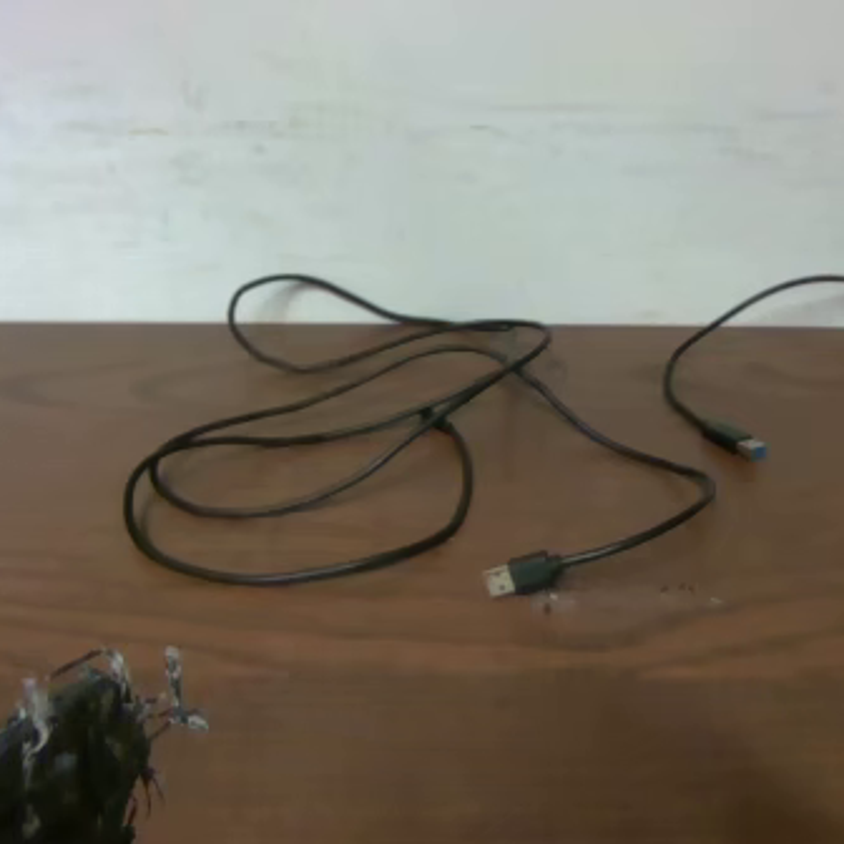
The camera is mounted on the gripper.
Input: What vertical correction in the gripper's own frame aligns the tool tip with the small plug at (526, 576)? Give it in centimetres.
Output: down: 12.6
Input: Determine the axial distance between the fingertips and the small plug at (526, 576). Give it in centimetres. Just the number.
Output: 22.8
